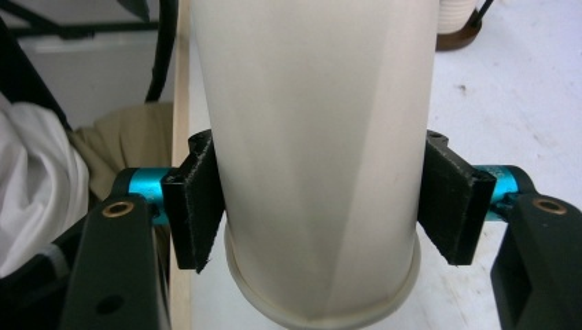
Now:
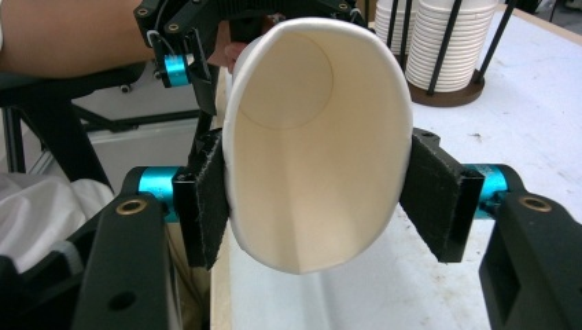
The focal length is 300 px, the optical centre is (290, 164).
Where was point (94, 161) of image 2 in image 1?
[34, 81]
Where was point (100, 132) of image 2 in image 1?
[48, 38]
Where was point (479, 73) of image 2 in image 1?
[478, 15]
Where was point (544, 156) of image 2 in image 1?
[524, 116]
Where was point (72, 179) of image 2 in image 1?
[10, 99]
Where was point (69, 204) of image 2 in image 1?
[5, 134]
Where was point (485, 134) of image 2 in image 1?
[471, 86]
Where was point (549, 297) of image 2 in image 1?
on the gripper
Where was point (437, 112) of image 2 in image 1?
hidden
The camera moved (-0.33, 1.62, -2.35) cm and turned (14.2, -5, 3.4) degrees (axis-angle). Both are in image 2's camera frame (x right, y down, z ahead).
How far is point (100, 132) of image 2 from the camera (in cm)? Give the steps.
In image 1: (48, 38)
Lens distortion: small
With the camera's turn undone = (48, 38) rotated by (-14.2, 5, -3.4) degrees = (97, 135)
Parallax in x = 97 - 100 = -3 px, too small to triangulate
Depth by eye ≈ 148.6 cm
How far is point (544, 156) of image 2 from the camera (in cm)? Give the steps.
In image 1: (524, 116)
Lens distortion: small
With the camera's turn undone = (524, 116) rotated by (-14.2, 5, -3.4) degrees = (564, 175)
Parallax in x = 564 - 544 = 20 px
Pixels from centre = 564 - 290 = 274 px
Depth = (focal length * move right - pixels from centre * move ahead) / parallax = (300 * (-0.33) - 274 * (-2.35)) / 20 = (-99 - (-643.9)) / 20 = 544.9 / 20 = 27.2 cm
